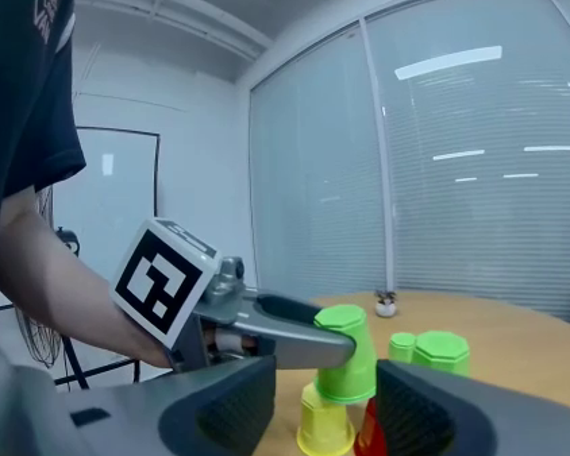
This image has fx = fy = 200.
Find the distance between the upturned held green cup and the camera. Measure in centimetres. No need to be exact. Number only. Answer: 14
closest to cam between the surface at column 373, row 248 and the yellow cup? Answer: yellow cup
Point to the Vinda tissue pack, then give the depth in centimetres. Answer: Not visible
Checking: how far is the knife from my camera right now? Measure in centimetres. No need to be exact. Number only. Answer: Not in view
